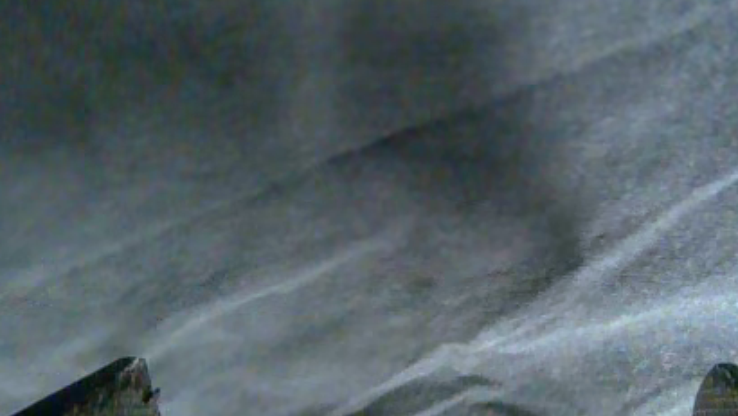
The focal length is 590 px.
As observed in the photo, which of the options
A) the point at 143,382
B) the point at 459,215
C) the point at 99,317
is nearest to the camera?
the point at 143,382

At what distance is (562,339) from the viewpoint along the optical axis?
144mm

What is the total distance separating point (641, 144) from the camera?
110 mm

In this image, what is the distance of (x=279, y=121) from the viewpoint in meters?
0.13

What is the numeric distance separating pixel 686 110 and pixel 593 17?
0.03 m

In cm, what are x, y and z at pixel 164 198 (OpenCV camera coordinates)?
(-5.0, -0.2, 14.9)

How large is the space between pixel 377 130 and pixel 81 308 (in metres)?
0.12

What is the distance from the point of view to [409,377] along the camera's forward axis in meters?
0.17

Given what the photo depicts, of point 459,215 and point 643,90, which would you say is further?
point 459,215

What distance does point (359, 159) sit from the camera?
0.13m

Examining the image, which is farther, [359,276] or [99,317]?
[99,317]

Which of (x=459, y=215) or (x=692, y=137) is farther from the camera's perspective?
(x=459, y=215)

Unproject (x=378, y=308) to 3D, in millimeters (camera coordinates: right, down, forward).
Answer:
(3, 26, 153)

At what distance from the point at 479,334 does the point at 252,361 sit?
0.07 m

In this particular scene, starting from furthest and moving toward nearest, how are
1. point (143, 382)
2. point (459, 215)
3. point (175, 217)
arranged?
point (175, 217), point (459, 215), point (143, 382)

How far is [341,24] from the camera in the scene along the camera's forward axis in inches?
4.40

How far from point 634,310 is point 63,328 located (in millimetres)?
167

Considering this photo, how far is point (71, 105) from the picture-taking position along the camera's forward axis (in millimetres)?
140

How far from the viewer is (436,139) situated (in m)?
0.12

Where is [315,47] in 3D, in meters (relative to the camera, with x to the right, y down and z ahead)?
(-0.010, -0.032, 0.116)

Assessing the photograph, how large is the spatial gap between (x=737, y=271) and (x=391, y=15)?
91 millimetres

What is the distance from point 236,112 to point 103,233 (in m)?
0.06

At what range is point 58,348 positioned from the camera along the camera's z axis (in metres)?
0.20
